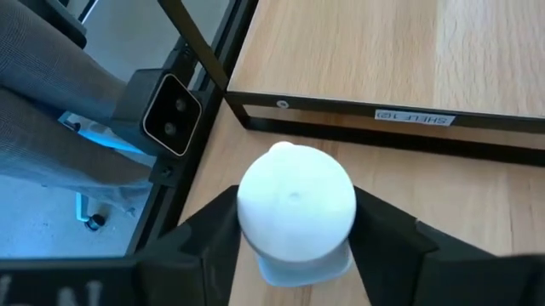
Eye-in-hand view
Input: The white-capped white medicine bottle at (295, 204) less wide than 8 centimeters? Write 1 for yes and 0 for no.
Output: 1
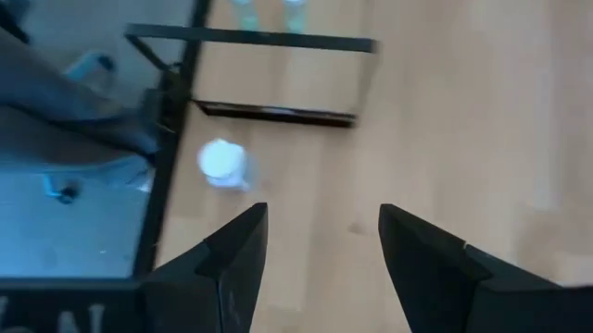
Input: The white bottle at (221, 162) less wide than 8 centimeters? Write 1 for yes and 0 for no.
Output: 1
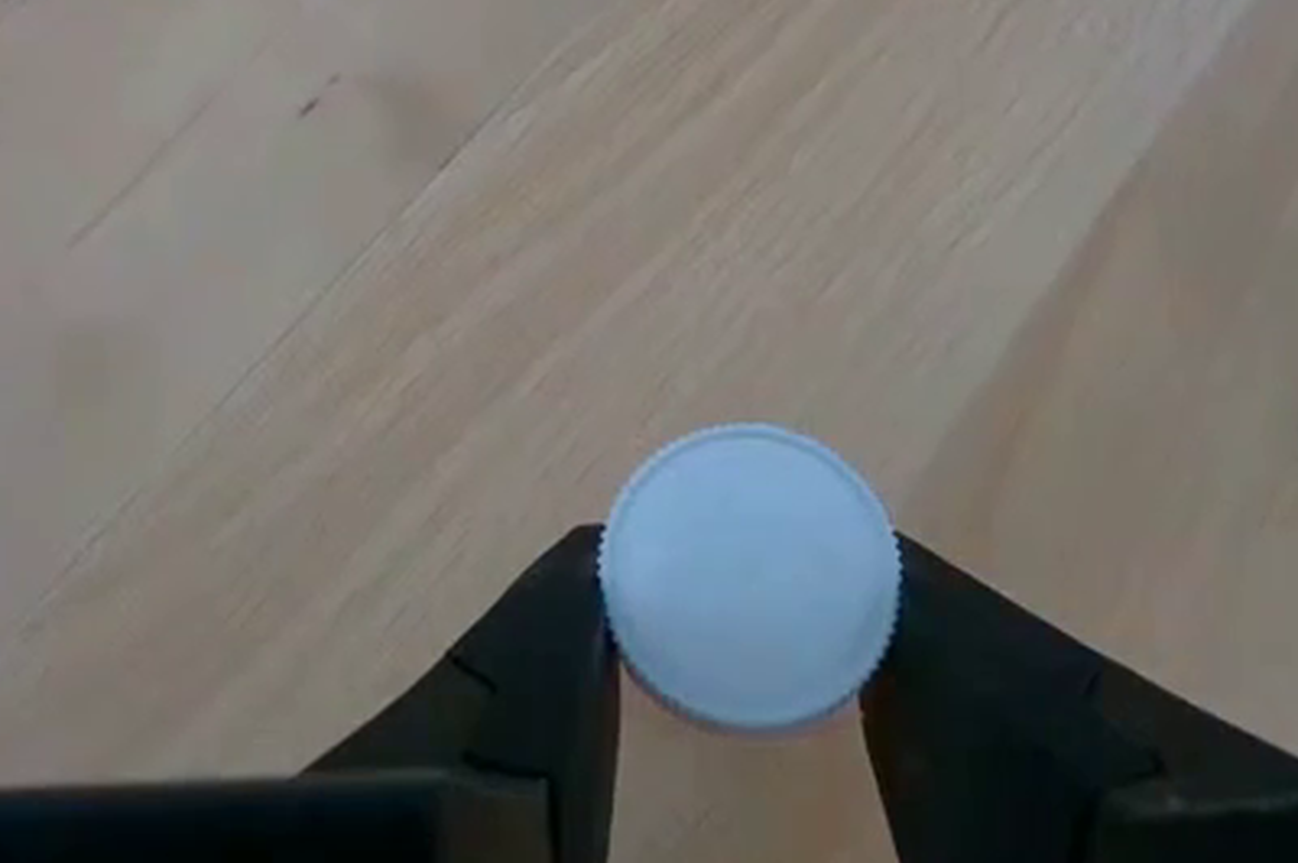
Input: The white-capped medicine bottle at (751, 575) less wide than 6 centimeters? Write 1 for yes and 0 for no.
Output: 1
